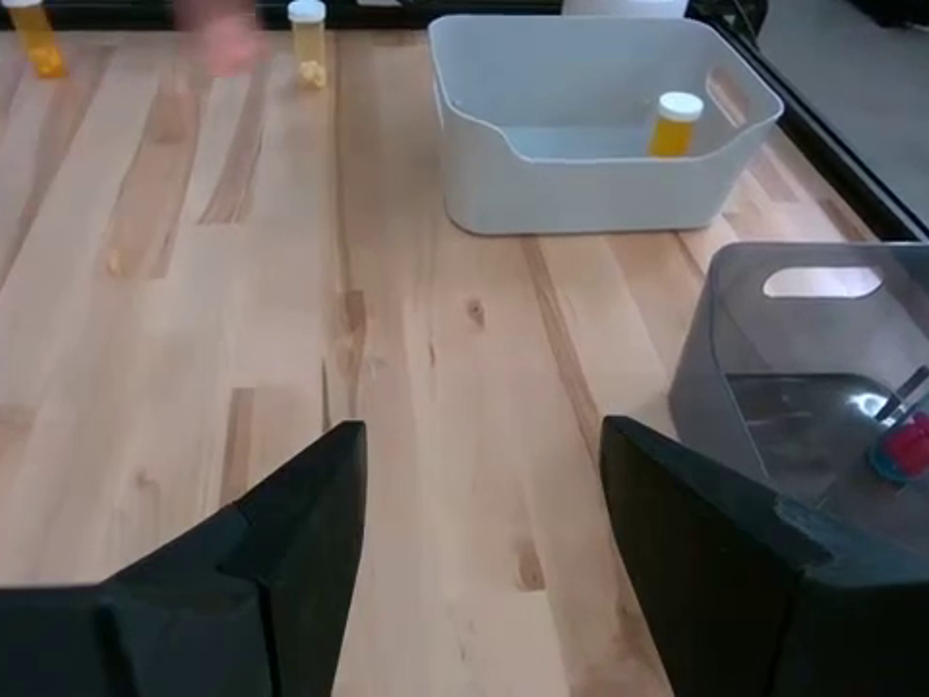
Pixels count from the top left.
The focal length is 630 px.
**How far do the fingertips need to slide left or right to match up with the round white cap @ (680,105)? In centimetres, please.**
13.6 centimetres right

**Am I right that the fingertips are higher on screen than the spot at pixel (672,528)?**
yes

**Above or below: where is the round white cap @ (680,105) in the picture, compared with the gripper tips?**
above

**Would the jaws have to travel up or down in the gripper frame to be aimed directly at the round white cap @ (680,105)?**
up

